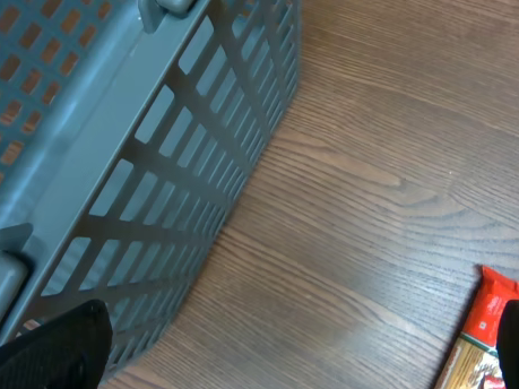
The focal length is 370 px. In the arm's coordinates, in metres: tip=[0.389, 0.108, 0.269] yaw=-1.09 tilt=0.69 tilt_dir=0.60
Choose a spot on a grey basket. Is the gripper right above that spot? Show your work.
Grey basket: at (114, 92)
Where the gripper would land: (324, 289)
Gap right in the image ≈ -0.060 m
Gap up in the image ≈ 0.069 m
Image right, in the arm's axes = (cos(yaw), sin(yaw)) = (cos(-1.09), sin(-1.09)) = (0.462, -0.887)
Image up, in the arm's axes = (-sin(yaw), cos(yaw)) = (0.887, 0.462)
Move = gap right × image right + gap up × image up = -0.060 × (0.462, -0.887) + 0.069 × (0.887, 0.462) = (0.033, 0.085) m
New position = tip + move = (0.389, 0.108) + (0.033, 0.085) = (0.422, 0.193) m
Length of the move = √(0.033² + 0.085²) = 0.091 m
Lined up (within 0.02 m)? 0.091 ≥ 0.02, so no
